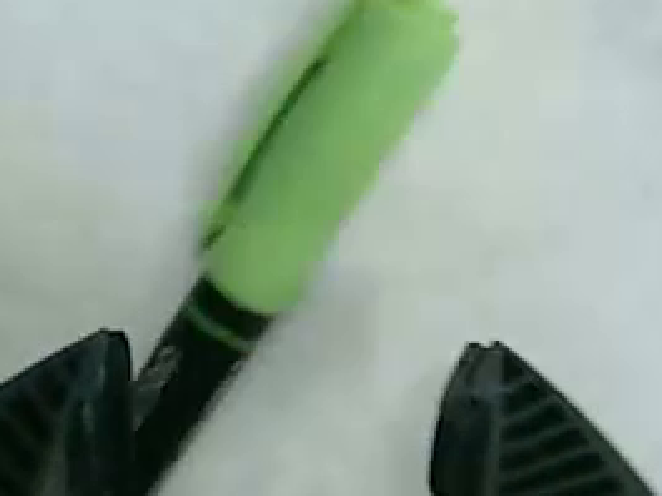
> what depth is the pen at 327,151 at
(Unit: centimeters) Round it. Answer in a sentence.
From the lens, the pen at 327,151 is about 15 centimeters away.
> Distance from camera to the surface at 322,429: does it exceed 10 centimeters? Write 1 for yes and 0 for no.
1
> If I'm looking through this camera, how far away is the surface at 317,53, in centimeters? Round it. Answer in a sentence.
The surface at 317,53 lies at roughly 16 centimeters from the camera.
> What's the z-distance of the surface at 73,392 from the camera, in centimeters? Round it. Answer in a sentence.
From the lens, the surface at 73,392 is about 12 centimeters away.
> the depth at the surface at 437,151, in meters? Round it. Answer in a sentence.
Seen from the camera, the surface at 437,151 lies at a depth of 0.16 meters.
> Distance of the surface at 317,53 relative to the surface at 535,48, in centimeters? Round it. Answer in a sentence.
The estimated distance from the surface at 317,53 to the surface at 535,48 is 3 centimeters.
